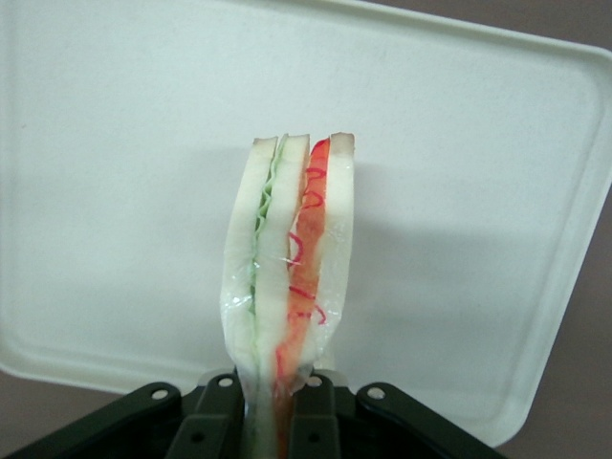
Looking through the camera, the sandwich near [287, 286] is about 118mm away.
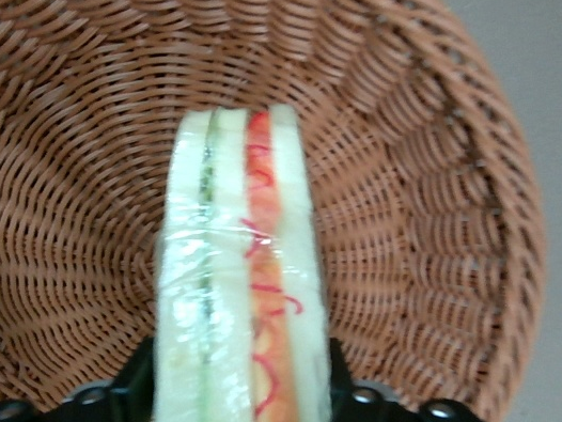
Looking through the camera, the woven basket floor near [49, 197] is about 197mm away.
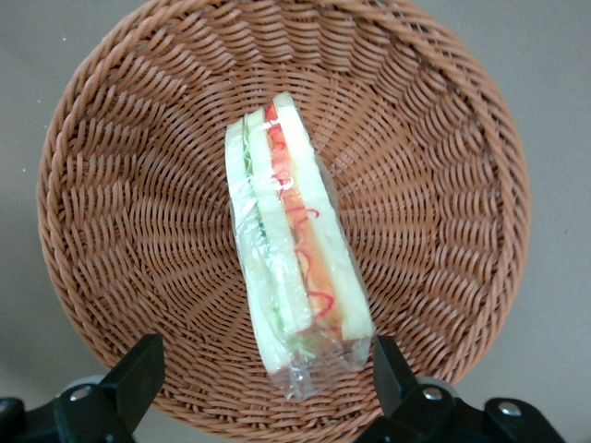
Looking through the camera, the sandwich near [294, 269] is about 166mm away.
